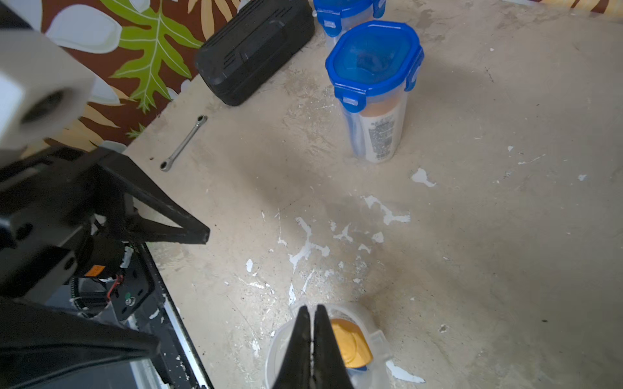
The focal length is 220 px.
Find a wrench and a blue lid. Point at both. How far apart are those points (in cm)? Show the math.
Wrench: at (165, 166), depth: about 45.2 cm
Blue lid: at (375, 58), depth: about 20.7 cm
Offset across the image: about 36.6 cm
Depth offset = 45.2 - 20.7 = 24.5 cm
Total distance = sqrt(offset across the image^2 + depth offset^2) = sqrt(36.6^2 + 24.5^2) = 44.0 cm
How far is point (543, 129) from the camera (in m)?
0.277
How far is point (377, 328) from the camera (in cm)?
25.5
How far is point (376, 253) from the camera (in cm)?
28.3
